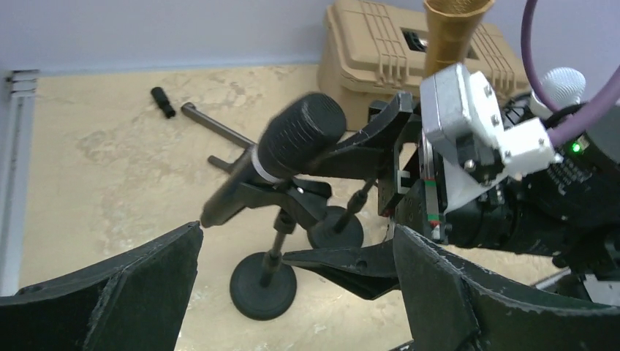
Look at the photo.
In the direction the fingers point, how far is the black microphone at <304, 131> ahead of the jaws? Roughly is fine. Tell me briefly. About 0.07m along the axis.
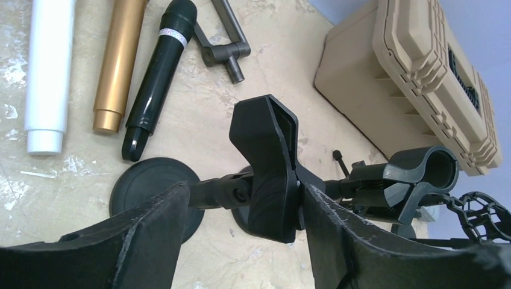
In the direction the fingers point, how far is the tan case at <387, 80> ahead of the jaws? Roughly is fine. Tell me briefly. About 0.32m along the axis.
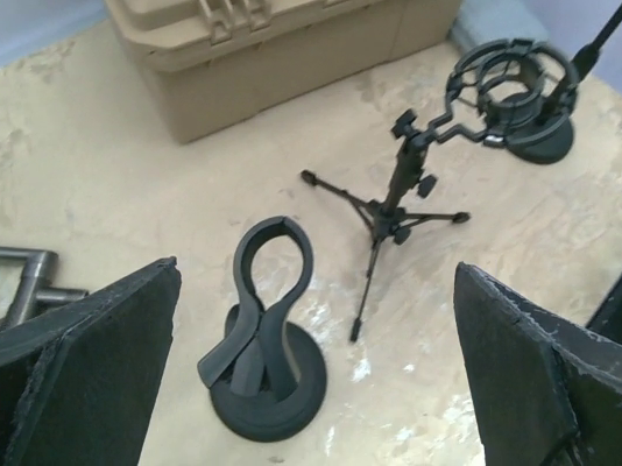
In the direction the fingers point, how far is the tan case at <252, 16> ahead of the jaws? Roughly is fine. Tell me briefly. About 0.33m along the axis.
